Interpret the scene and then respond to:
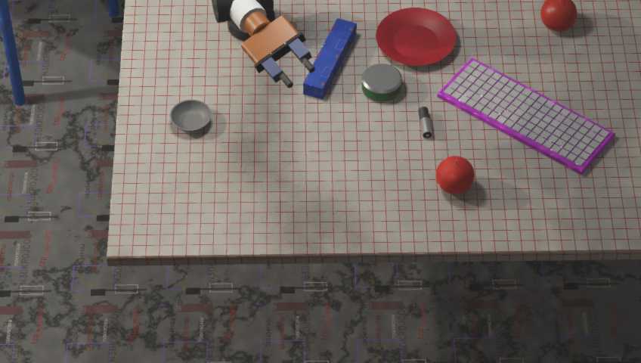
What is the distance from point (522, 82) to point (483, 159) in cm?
23.4

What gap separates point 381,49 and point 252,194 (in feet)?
1.53

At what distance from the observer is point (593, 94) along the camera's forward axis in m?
4.00

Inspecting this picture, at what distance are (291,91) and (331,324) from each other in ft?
2.08

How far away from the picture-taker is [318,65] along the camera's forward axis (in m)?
4.01

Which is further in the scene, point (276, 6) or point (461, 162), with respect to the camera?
point (276, 6)

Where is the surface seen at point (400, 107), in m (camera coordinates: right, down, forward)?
(0.168, -0.157, 3.978)

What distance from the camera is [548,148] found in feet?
12.74

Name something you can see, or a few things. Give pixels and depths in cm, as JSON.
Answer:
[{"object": "can", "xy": [382, 82], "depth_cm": 397.4}, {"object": "bowl", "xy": [190, 115], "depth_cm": 395.9}]

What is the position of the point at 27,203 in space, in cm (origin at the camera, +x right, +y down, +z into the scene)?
(-71.1, 5.4, 458.7)

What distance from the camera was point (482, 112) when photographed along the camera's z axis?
3945 millimetres

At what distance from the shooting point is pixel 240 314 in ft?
14.36

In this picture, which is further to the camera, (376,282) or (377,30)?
(376,282)

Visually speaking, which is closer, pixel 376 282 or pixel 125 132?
pixel 125 132

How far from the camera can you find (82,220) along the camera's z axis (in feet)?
14.94

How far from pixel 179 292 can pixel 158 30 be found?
0.66 m

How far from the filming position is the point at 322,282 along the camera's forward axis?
443.6 centimetres

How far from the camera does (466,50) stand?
160.68 inches
